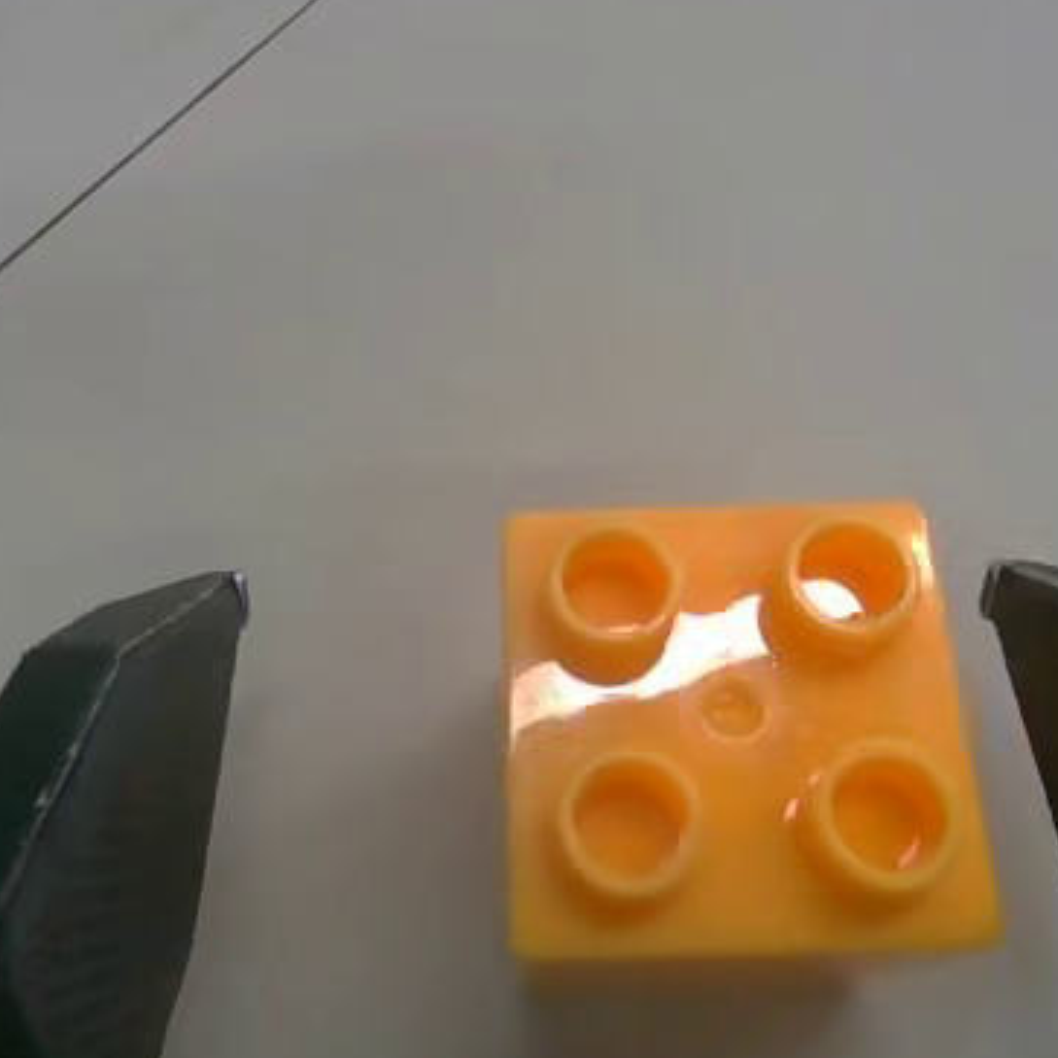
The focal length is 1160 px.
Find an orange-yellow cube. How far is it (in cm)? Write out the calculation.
Pixel: (741, 750)
Endpoints: (507, 739), (965, 726)
Size in pixels = sqrt((965 - 507)**2 + (739 - 726)**2) = 458 px
Real size ~ 3.4 cm
Depth = focal length * real size / size in pixels = 1160 * 3.4 / 458 = 8.6 cm
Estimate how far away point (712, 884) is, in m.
0.081
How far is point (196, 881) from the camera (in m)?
0.082
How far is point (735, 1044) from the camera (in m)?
0.097
